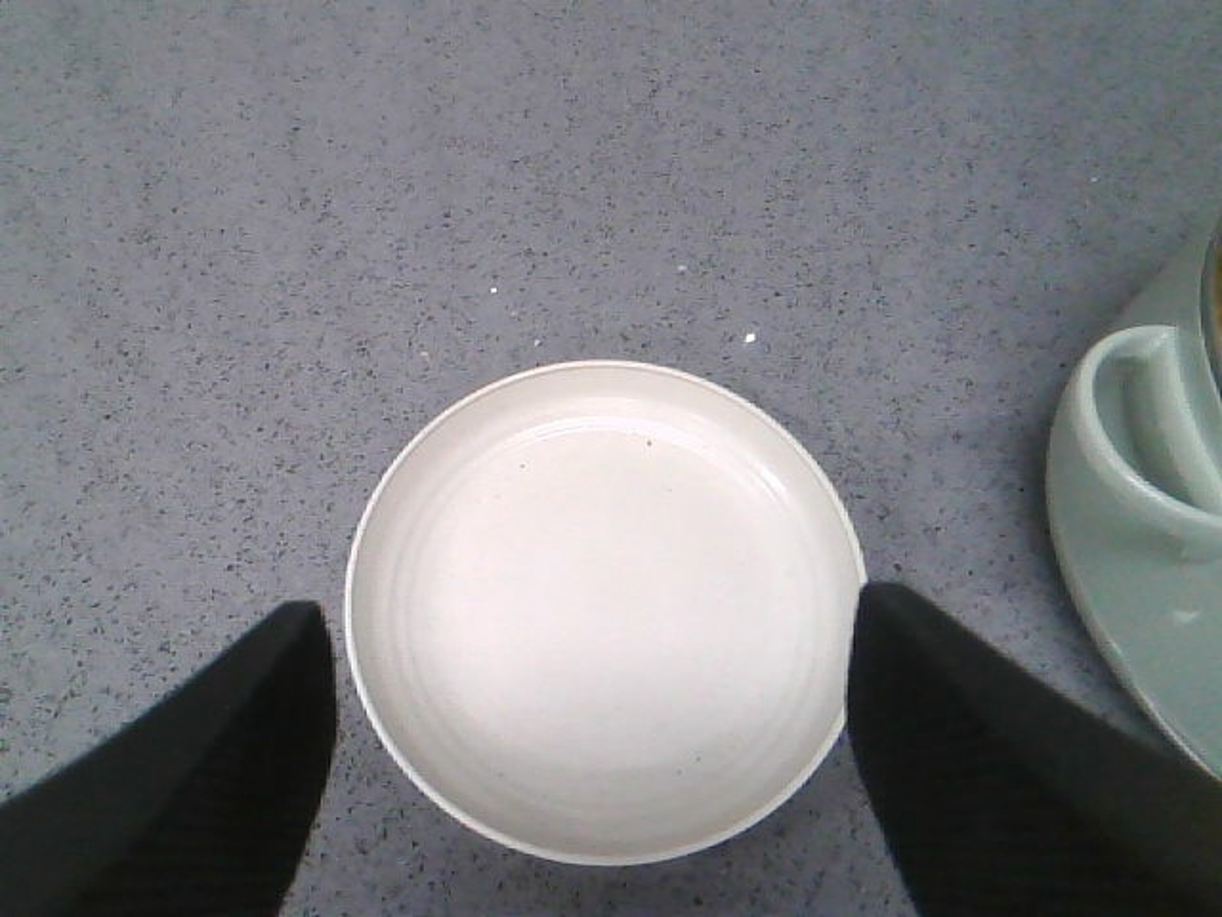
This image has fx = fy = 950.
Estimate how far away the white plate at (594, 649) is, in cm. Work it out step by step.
Actual size ≈ 19.4 cm
Opposite edges: (563, 860), (637, 363)
Apparent size = √((637 − 563)² + (860 − 363)²) = 502 px
Depth = focal length × actual size ÷ apparent size = 950 × 19.4 ÷ 502 = 36.7 cm
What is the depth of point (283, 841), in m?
0.101
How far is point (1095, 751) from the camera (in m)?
0.079
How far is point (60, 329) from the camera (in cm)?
45.2
